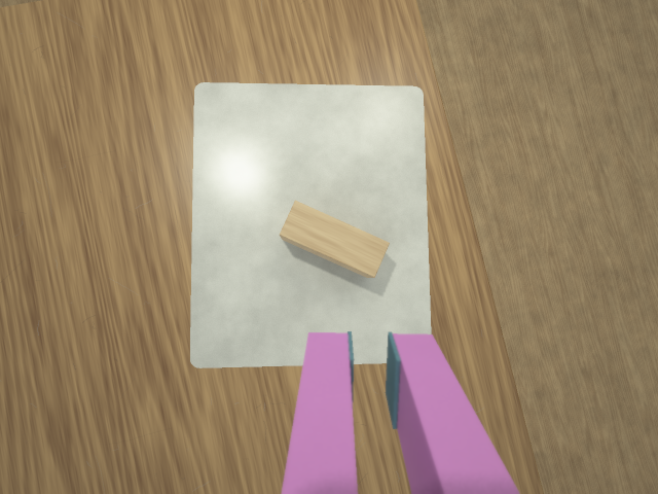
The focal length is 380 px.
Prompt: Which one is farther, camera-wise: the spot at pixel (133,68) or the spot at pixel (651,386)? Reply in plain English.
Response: Given the spot at pixel (133,68) and the spot at pixel (651,386), the farther one from the lens is the spot at pixel (651,386).

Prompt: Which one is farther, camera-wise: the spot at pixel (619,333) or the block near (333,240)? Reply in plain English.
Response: Given the spot at pixel (619,333) and the block near (333,240), the farther one from the lens is the spot at pixel (619,333).

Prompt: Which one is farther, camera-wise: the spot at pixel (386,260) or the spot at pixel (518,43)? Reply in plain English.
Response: Given the spot at pixel (386,260) and the spot at pixel (518,43), the farther one from the lens is the spot at pixel (518,43).

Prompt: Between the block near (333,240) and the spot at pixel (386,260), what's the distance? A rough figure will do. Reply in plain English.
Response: Going straight from the block near (333,240) to the spot at pixel (386,260) covers 3 in.

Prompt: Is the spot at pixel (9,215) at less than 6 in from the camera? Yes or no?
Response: No

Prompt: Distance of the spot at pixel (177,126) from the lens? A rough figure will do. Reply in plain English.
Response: Looking through the camera, the spot at pixel (177,126) is about 16 in away.

